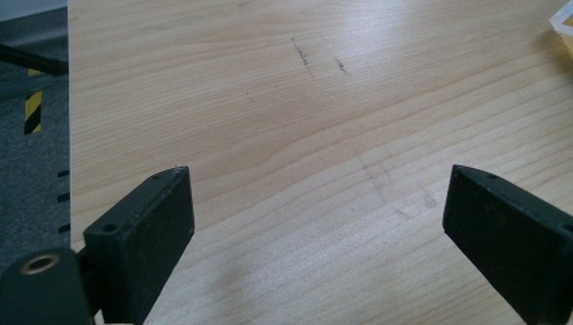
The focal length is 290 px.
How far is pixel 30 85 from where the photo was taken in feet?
3.16

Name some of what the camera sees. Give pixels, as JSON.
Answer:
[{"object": "cloth", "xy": [565, 20]}]

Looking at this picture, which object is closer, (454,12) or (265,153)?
(265,153)

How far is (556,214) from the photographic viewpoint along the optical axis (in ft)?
0.22

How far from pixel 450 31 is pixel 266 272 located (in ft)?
0.67

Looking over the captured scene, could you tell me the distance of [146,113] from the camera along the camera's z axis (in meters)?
0.18

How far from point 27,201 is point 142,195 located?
937 millimetres

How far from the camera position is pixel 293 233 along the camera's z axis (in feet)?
0.45

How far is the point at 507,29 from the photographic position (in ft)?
0.68

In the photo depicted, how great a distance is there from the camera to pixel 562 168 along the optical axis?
0.15 metres

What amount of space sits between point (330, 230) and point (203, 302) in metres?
0.06

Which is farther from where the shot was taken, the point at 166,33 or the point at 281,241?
the point at 166,33

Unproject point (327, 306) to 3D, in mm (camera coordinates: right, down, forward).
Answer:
(17, 60, 122)

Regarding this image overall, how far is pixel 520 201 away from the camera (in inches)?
2.83

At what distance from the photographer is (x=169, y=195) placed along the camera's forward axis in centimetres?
8.0

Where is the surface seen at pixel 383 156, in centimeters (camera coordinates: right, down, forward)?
(5.2, -0.3, 15.7)

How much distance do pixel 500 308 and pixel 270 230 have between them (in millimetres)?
101

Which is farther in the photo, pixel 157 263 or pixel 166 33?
pixel 166 33
